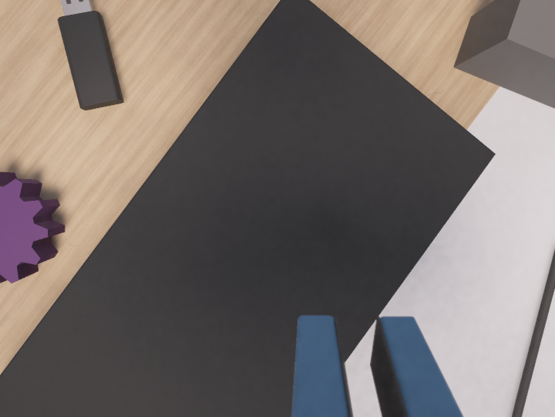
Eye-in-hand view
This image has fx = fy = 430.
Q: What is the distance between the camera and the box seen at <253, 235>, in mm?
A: 171 millimeters.
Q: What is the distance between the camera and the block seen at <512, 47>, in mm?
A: 179 millimeters.
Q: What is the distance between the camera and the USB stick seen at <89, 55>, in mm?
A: 188 millimeters.
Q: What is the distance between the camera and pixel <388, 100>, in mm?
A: 175 millimeters.
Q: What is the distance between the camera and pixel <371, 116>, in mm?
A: 174 millimeters.
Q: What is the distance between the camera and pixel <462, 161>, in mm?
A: 180 millimeters.
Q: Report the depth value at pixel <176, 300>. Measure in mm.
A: 169 millimeters.
